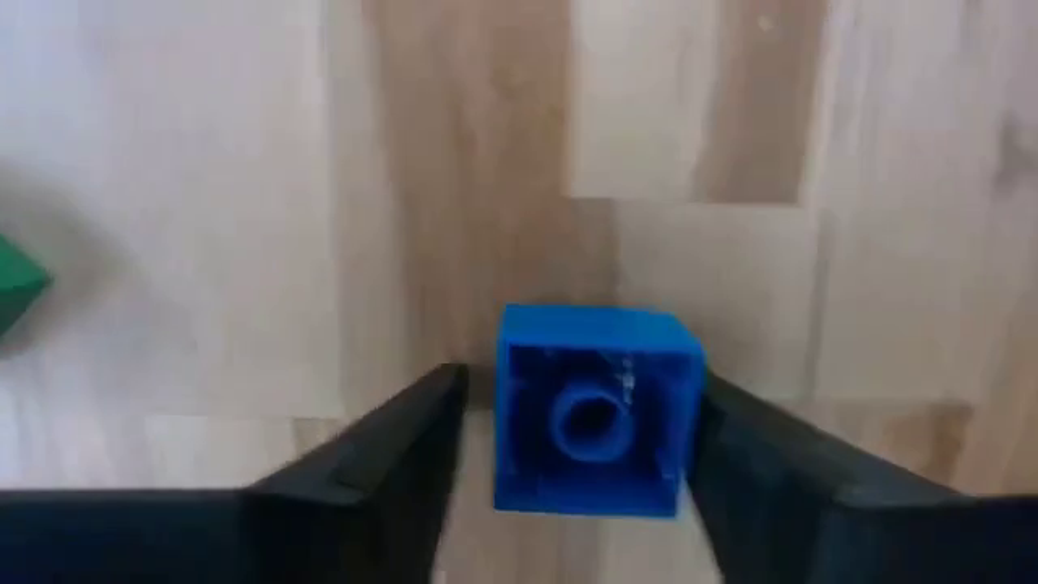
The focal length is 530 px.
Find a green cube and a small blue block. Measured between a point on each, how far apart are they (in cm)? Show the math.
Green cube: at (34, 276), depth ≈ 9.6 cm
Small blue block: at (600, 365), depth ≈ 8.7 cm
Gap in the image plane ≈ 10.4 cm
Depth gap = 9.6 - 8.7 = 0.9 cm
Straight-line distance = √(gap in the image plane² + depth gap²) = √(10.4² + 0.9²) = 10.4 cm
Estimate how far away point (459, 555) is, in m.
0.116
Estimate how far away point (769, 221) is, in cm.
9.4
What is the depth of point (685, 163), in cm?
9.1
